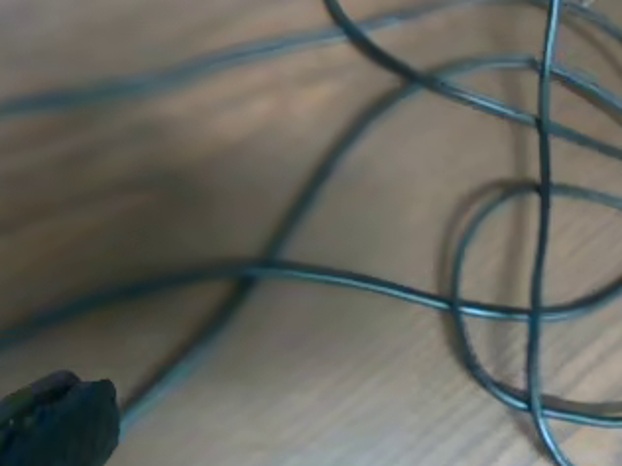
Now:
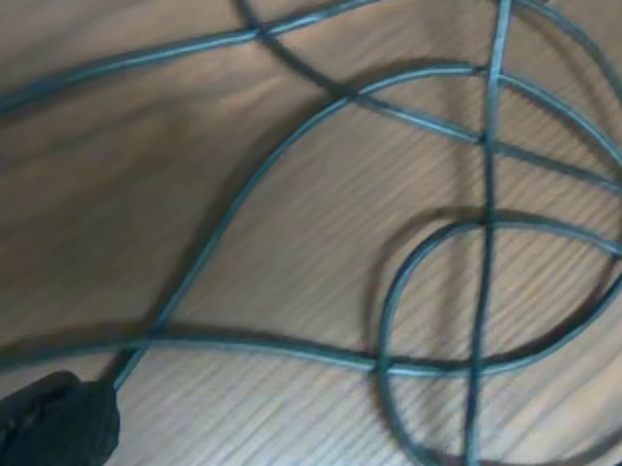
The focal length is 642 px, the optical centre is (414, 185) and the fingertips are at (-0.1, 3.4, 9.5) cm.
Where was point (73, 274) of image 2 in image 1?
[203, 216]
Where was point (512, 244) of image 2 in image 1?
[567, 212]
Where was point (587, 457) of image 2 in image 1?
out of view
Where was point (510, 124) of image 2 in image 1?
[563, 112]
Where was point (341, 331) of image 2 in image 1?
[420, 276]
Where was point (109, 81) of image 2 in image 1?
[229, 69]
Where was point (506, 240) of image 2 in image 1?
[561, 209]
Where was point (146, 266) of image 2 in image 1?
[261, 213]
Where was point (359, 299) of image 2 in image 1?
[435, 251]
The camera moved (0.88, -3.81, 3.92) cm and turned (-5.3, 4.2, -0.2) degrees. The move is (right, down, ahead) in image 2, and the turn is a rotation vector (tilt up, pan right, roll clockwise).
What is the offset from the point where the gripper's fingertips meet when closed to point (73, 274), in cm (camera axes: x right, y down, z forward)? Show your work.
Same point in image 1: (203, 216)
Lens distortion: small
Corrected for the turn = (203, 216) rotated by (5.3, -4.2, 0.2) degrees = (149, 156)
Parallax in y = 156 - 274 = -118 px
Pixels from centre = 156 - 185 = -29 px
Depth = (focal length × move down - pixels from centre × move ahead) / parallax = (642 × (-3.81) - (-29) × 3.92) / (-118) = (-2446.02 - (-113.68)) / (-118) = -2332.34 / (-118) = 19.8 cm
Right of the camera = (x - centre x) × depth / focal length = (73 - 414) × 19.8 / 642 = -10.5 cm
Down from the camera = (y - centre y) × depth / focal length = (274 - 185) × 19.8 / 642 = 2.7 cm
From the fingertips = (right, down, depth) - fingertips = (-10.5, 2.7, 19.8) - (-0.1, 3.4, 9.5) = (-10.4, -0.7, 10.3) cm
If I closed now, would that point be between the fingertips? no
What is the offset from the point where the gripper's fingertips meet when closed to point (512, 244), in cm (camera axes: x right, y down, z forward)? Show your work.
Same point in image 1: (567, 212)
Lens distortion: small
Corrected for the turn = (567, 212) rotated by (5.3, -4.2, 0.2) degrees = (518, 153)
Parallax in y = 153 - 244 = -91 px
Pixels from centre = 153 - 185 = -32 px
Depth = (focal length × move down - pixels from centre × move ahead) / parallax = (642 × (-3.81) - (-32) × 3.92) / (-91) = (-2446.02 - (-125.44)) / (-91) = -2320.58 / (-91) = 25.5 cm
Right of the camera = (x - centre x) × depth / focal length = (512 - 414) × 25.5 / 642 = 3.9 cm
Down from the camera = (y - centre y) × depth / focal length = (244 - 185) × 25.5 / 642 = 2.3 cm
From the fingertips = (right, down, depth) - fingertips = (3.9, 2.3, 25.5) - (-0.1, 3.4, 9.5) = (4.0, -1.1, 16.0) cm
If I closed now, would that point be between the fingertips? no
